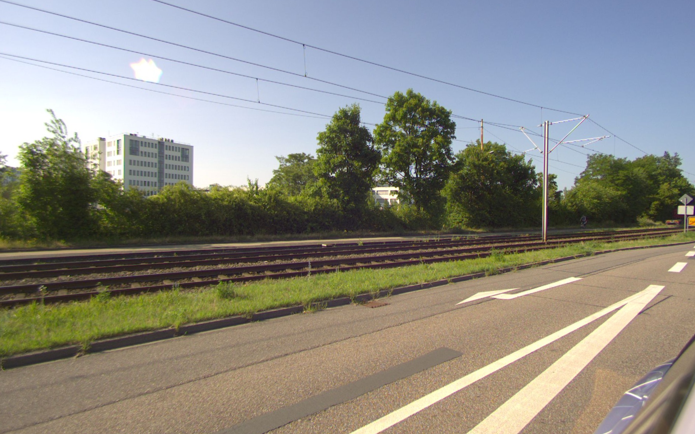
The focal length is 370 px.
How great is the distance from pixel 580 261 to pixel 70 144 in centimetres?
2256

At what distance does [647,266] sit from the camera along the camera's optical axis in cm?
1113

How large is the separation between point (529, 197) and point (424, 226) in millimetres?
17674

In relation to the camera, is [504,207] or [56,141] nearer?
[56,141]

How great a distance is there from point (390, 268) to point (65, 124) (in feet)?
53.6

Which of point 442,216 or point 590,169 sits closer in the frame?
point 442,216

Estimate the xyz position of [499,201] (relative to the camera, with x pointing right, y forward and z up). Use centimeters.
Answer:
(1575, 3827, 157)

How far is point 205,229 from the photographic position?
21.0 m

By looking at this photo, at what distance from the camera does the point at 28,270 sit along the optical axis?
10.1 meters

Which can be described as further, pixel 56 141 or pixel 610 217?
pixel 610 217

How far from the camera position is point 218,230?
21189mm

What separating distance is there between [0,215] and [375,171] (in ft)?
75.6

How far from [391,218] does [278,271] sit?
761 inches

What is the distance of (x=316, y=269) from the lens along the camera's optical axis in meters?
10.9

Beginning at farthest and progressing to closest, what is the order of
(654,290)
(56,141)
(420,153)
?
(420,153) > (56,141) > (654,290)

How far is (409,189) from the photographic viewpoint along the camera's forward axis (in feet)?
100

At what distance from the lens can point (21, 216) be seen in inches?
647

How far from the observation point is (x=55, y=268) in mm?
10453

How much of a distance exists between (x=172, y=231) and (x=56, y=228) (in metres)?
4.91

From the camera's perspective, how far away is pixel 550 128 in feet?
75.3

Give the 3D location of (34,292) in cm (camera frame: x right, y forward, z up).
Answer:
(-643, 747, -150)

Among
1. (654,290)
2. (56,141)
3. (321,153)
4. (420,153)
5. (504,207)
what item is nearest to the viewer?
(654,290)

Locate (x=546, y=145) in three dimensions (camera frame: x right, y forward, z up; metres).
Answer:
(12.47, 23.07, 4.30)
